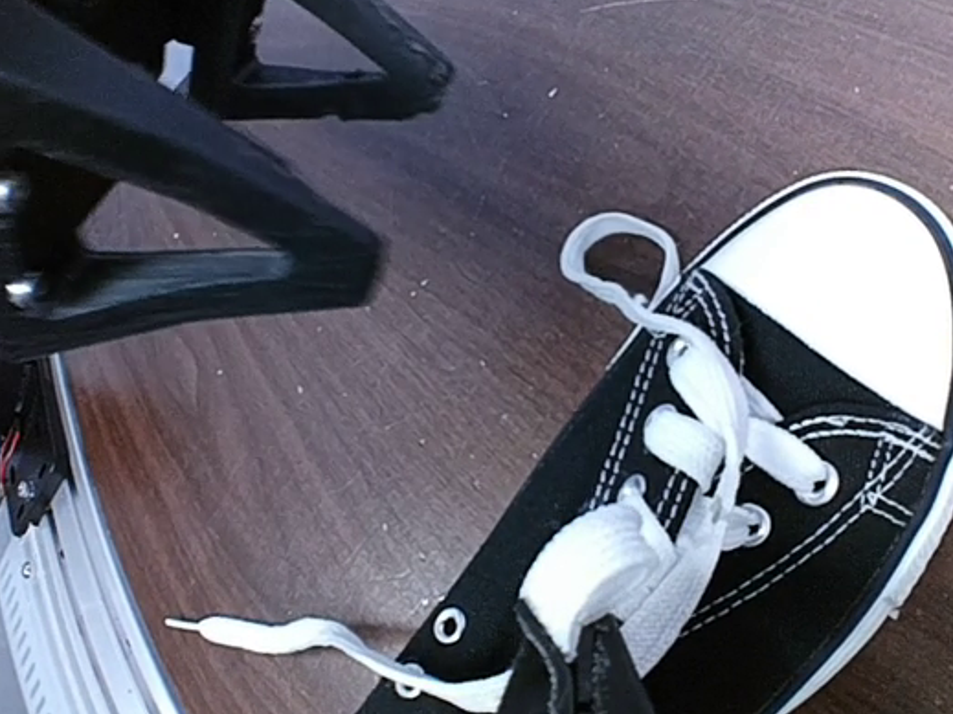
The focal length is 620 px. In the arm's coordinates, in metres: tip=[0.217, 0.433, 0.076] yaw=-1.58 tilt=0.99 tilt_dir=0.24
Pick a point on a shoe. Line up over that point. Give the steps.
Shoe: pixel (742, 500)
Going straight down, the gripper lands at: (662, 633)
Error right in the image ≈ 0.027 m
Error up in the image ≈ 0.026 m
Image right, in the arm's axes = (cos(yaw), sin(yaw)) = (cos(-1.58), sin(-1.58)) = (-0.009, -1.000)
Image up, in the arm's axes = (-sin(yaw), cos(yaw)) = (1.000, -0.009)
Move = error right · image right + error up · image up = 0.027 · (-0.009, -1.000) + 0.026 · (1.000, -0.009) = (0.026, -0.027) m
Goal = tip + move = (0.217, 0.433) + (0.026, -0.027) = (0.243, 0.406) m
Length of the move = √(0.026² + (-0.027)²) = 0.037 m
Lined up to begin with (within 0.02 m)? 0.037 ≥ 0.02, so no
